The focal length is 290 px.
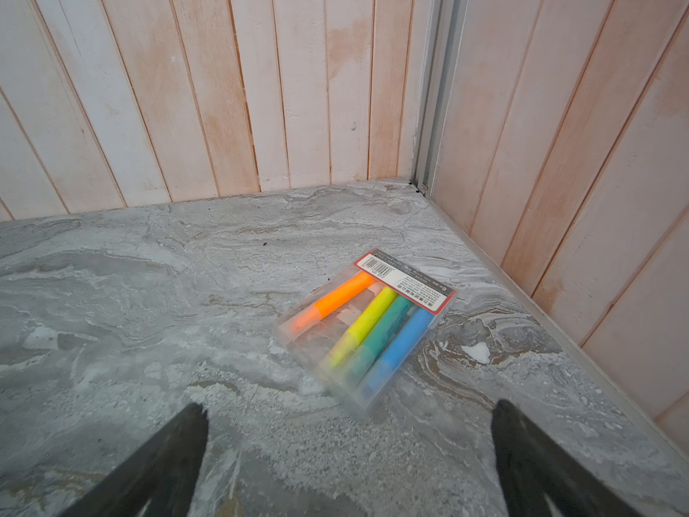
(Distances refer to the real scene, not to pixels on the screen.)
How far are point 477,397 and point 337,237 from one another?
214 millimetres

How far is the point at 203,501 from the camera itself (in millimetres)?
162

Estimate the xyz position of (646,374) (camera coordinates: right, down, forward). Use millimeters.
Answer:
(253, 90, 243)

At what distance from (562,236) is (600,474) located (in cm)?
20.4

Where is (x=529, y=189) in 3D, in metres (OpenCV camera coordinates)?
(0.212, -0.074, 0.330)

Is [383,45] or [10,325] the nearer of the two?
[10,325]

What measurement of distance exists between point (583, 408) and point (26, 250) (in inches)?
21.98

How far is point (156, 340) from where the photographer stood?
0.24 m

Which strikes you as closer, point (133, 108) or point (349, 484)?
point (349, 484)

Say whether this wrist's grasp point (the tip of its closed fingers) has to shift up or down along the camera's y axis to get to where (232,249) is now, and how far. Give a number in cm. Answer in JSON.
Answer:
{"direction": "up", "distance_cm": 5.9}

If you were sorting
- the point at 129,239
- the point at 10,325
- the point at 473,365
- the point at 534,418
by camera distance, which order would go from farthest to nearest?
1. the point at 129,239
2. the point at 10,325
3. the point at 473,365
4. the point at 534,418

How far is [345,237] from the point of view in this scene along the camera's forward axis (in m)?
0.35

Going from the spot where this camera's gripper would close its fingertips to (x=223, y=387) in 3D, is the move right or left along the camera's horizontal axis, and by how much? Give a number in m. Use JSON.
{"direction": "left", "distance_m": 0.086}

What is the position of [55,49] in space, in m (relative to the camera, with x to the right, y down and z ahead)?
(-0.340, -0.232, 0.335)

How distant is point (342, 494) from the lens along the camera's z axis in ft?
0.54

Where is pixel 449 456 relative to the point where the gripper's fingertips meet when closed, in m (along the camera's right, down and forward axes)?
(0.066, 0.064, 0.083)

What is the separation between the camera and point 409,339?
0.745 ft

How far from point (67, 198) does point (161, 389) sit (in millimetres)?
382

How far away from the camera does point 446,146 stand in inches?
18.22

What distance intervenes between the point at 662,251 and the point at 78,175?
65.9 centimetres

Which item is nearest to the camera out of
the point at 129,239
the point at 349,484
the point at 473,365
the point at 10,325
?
the point at 349,484

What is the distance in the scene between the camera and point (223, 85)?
393mm

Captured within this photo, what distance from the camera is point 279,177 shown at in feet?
1.56

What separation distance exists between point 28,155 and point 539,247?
2.150 ft

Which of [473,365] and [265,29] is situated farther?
[265,29]

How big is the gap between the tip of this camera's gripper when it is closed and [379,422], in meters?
0.11

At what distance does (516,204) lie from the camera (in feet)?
1.15
